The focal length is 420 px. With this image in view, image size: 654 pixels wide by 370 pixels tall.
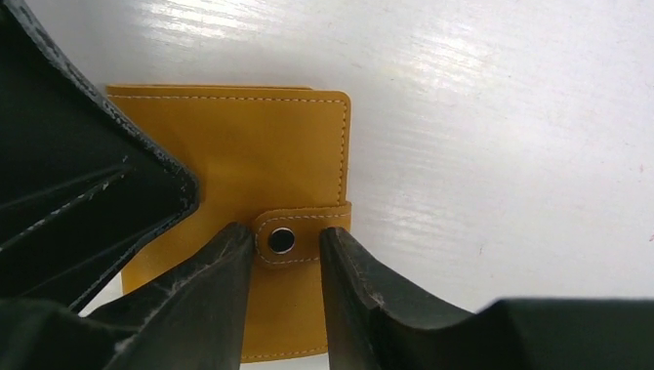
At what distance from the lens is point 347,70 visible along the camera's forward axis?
0.511 ft

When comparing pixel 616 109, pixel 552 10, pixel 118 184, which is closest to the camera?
pixel 118 184

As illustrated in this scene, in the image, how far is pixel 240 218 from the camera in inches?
5.79

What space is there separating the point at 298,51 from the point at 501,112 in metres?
0.087

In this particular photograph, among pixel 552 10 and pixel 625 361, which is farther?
pixel 552 10

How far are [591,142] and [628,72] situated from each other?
0.104ft

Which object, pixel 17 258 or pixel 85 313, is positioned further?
pixel 85 313

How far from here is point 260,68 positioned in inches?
5.80

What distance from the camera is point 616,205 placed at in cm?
20.5

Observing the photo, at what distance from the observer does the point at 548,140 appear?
7.32 inches

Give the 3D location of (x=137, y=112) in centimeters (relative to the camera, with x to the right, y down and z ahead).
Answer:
(-6.0, -2.3, 12.8)

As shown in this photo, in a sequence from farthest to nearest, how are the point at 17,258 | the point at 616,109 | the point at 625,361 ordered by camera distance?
the point at 616,109
the point at 17,258
the point at 625,361

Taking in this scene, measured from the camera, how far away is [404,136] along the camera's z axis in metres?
0.169

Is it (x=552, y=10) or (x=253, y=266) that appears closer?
(x=253, y=266)

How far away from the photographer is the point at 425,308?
78 millimetres

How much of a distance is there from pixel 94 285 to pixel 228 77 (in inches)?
3.23

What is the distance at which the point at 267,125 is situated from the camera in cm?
14.1

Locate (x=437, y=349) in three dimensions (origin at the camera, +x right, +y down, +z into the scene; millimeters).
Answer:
(11, 17, 44)

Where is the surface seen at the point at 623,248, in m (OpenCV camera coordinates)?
(0.143, 0.031, 0.214)

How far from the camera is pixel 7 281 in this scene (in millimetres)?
79

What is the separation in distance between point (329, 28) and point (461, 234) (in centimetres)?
10.3

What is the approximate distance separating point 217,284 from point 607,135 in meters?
0.184

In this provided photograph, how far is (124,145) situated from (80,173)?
0.044ft
